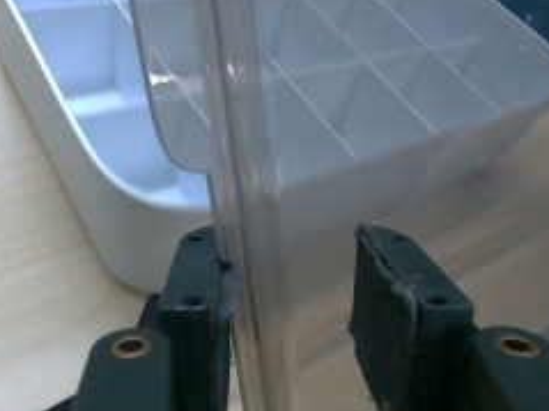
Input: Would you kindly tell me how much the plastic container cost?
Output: I can't tell what it cost from the photo.
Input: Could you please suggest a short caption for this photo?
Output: Gripper at a clear-lidded organizer box
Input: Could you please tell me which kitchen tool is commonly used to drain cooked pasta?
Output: A colander
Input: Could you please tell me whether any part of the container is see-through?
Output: Yes, its lid is transparent.
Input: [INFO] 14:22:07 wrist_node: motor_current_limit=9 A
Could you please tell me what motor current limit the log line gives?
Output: The motor current limit is 9 A.
Input: Please tell me whether pixel (389, 290) or the tray at (76, 127) is farther from the camera.
Output: the tray at (76, 127)
Input: How far into the scene is pixel (210, 320), counting from the camera (centimeters)?
Output: 7.4 centimetres
